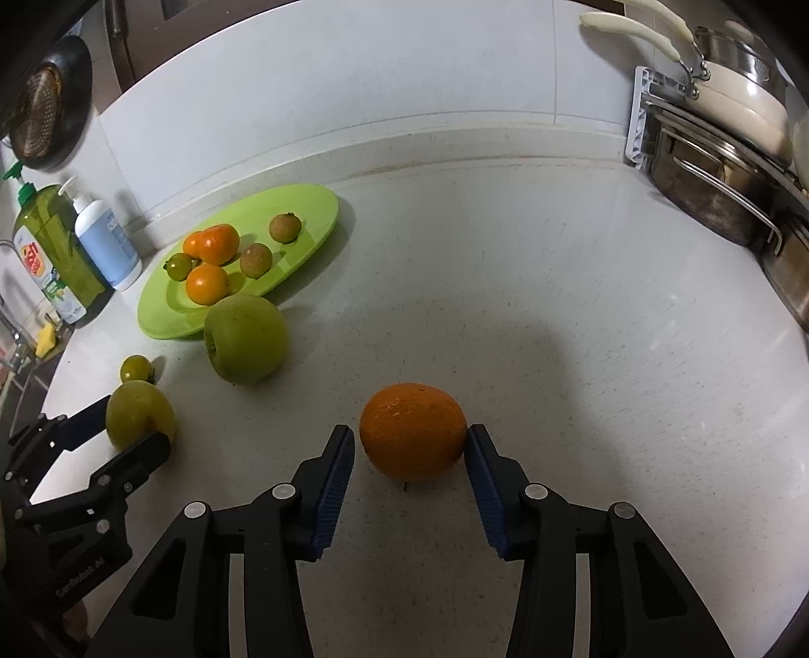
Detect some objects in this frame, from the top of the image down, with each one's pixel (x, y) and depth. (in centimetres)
brown kiwi: [284, 228]; 22.7 cm
brown kiwi: [257, 259]; 20.1 cm
small green fruit: [178, 266]; 23.3 cm
green plate: [165, 311]; 20.7 cm

